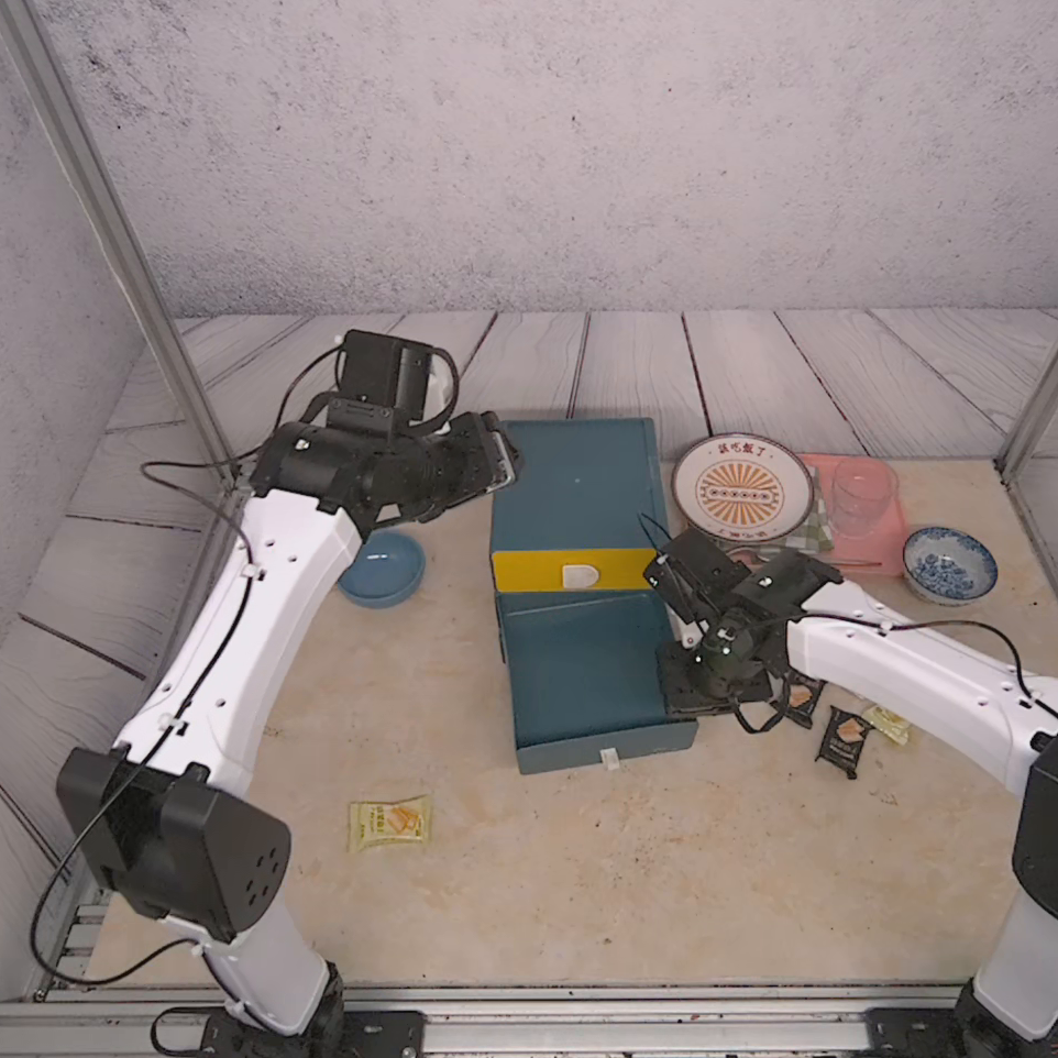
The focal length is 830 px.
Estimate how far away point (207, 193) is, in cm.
95.3
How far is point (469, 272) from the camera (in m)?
1.042
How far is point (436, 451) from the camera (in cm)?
66.2
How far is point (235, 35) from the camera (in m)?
0.835
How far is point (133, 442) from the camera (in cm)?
103.9
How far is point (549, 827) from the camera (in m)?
0.890
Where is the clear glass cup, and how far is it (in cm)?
(862, 489), 114.5 cm
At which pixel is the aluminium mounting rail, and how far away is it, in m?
(489, 1054), 0.761 m
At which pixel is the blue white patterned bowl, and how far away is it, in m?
(947, 566), 1.089 m
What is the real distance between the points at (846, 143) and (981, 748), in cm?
69.9
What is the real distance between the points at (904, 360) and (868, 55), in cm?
42.0
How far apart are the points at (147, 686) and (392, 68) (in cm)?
79.2
